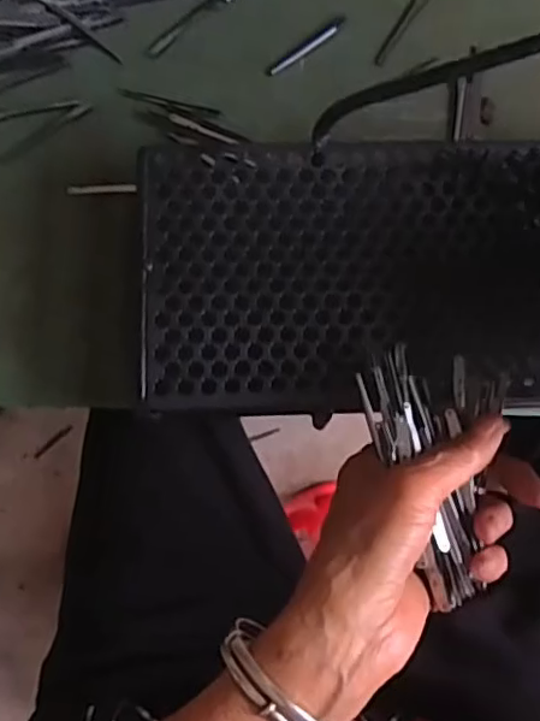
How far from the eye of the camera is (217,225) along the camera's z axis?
0.368 meters

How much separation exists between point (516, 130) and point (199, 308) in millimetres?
245

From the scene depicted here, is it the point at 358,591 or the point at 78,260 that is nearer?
the point at 358,591

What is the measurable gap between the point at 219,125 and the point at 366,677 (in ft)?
1.080

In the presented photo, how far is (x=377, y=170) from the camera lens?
14.58 inches

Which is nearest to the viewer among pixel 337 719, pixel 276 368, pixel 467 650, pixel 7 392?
pixel 337 719

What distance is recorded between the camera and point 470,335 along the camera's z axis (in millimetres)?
357

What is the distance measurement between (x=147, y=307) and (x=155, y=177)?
0.072 metres

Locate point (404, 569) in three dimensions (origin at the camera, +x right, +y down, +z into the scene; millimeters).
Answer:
(55, 85, 274)

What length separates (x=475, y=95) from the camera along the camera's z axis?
44.5 cm

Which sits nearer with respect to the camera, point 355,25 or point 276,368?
point 276,368

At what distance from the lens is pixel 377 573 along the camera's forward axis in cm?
26.6

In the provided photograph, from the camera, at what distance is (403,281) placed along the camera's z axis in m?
0.358

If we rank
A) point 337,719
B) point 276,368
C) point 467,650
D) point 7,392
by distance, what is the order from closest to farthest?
point 337,719, point 276,368, point 7,392, point 467,650

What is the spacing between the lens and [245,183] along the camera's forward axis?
0.374 m

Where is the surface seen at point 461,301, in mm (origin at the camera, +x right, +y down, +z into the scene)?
(101, -31, 357)

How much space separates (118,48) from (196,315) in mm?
204

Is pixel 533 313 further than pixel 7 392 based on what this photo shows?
No

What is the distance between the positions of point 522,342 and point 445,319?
0.042 meters

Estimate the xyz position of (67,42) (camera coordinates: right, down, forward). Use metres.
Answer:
(-0.126, -0.199, 0.442)

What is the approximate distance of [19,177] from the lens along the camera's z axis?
432 millimetres

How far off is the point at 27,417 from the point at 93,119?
2.066 feet

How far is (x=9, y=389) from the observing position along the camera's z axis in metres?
0.415
